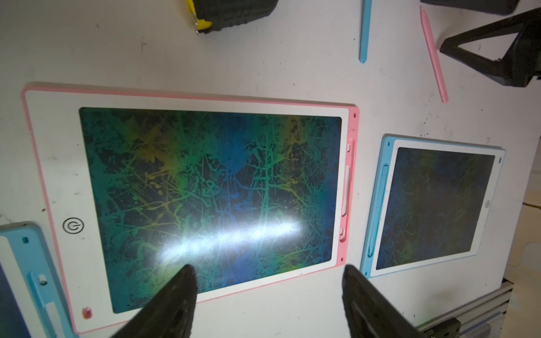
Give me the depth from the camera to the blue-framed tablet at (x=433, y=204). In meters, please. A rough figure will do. 0.29 meters
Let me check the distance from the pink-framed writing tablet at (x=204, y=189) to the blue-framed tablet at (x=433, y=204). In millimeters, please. 338 millimeters
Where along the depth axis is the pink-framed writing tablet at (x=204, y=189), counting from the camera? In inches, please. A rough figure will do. 7 inches
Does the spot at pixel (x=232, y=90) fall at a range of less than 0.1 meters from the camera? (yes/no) no
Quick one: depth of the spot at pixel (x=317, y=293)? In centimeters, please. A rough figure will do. 25 centimeters
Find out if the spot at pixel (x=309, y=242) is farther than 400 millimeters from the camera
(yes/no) no
